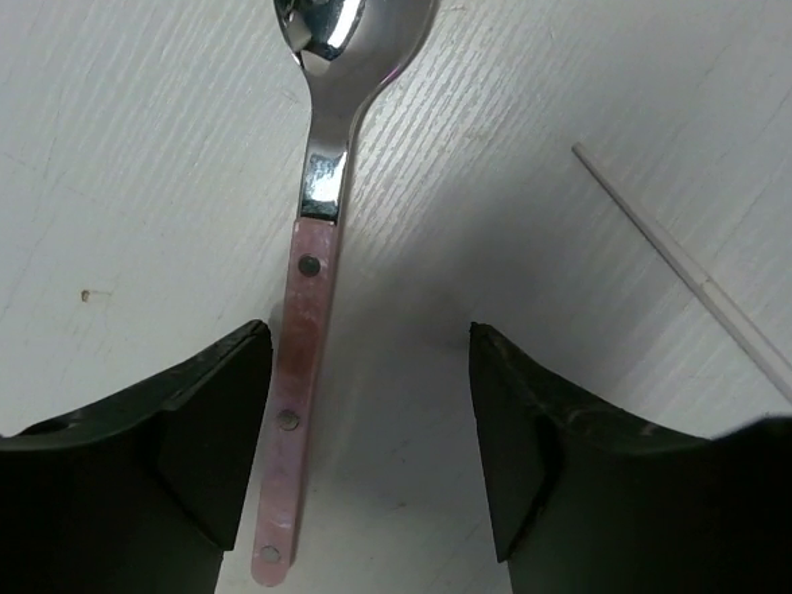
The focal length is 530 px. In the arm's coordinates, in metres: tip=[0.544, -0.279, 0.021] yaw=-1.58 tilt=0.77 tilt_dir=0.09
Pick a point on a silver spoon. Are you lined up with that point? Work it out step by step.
Silver spoon: at (353, 7)
Where the gripper would land if it went straight down: (369, 332)
Offset right in the picture ≈ -0.001 m
Offset up in the picture ≈ 0.083 m
Picture right, in the arm's axes = (cos(yaw), sin(yaw)) = (cos(-1.58), sin(-1.58)) = (-0.009, -1.000)
Picture up, in the arm's axes = (-sin(yaw), cos(yaw)) = (1.000, -0.009)
Move = offset right × picture right + offset up × picture up = -0.001 × (-0.009, -1.000) + 0.083 × (1.000, -0.009) = (0.083, 0.000) m
Target = tip + move = (0.544, -0.279) + (0.083, 0.000) = (0.627, -0.279) m
Distance to move = √(0.083² + 0.000²) = 0.083 m
Lined up (within 0.02 m)? 0.083 ≥ 0.02, so no
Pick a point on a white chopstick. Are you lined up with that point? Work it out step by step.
White chopstick: at (791, 384)
Where the gripper would land if it went straight down: (369, 332)
Offset right in the picture ≈ 0.117 m
Offset up in the picture ≈ -0.013 m
Picture right, in the arm's axes = (cos(yaw), sin(yaw)) = (cos(-1.58), sin(-1.58)) = (-0.009, -1.000)
Picture up, in the arm's axes = (-sin(yaw), cos(yaw)) = (1.000, -0.009)
Move = offset right × picture right + offset up × picture up = 0.117 × (-0.009, -1.000) + (-0.013) × (1.000, -0.009) = (-0.014, -0.117) m
Target = tip + move = (0.544, -0.279) + (-0.014, -0.117) = (0.530, -0.396) m
Distance to move = √((-0.014)² + (-0.117)²) = 0.118 m
Lined up (within 0.02 m)? 0.118 ≥ 0.02, so no
